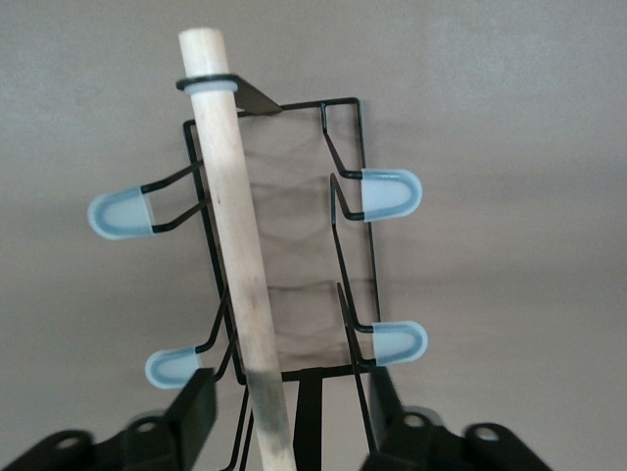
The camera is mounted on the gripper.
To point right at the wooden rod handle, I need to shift 2 centimetres left and 12 centimetres up.
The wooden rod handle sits 11 centimetres from the camera.
